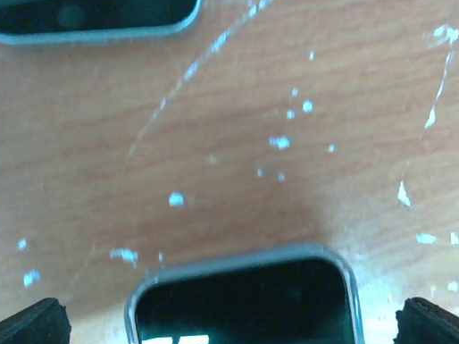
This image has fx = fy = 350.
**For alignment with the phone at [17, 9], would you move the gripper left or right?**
Left.

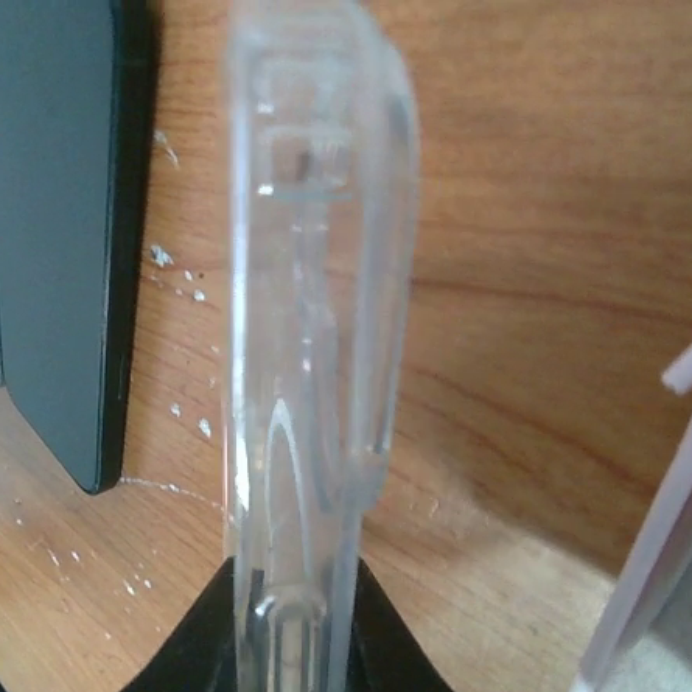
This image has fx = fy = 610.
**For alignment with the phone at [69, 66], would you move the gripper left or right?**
Left.

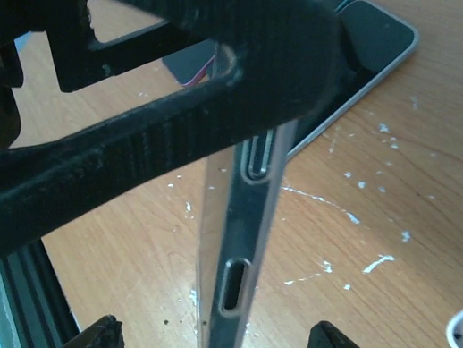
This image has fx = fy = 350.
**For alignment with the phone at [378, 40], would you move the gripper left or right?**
Right.

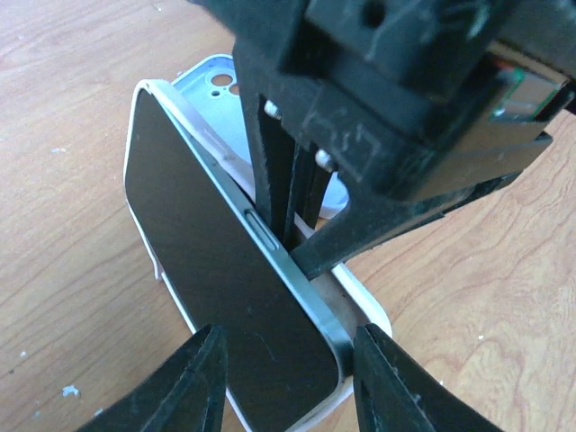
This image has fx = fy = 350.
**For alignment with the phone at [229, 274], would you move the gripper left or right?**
Left.

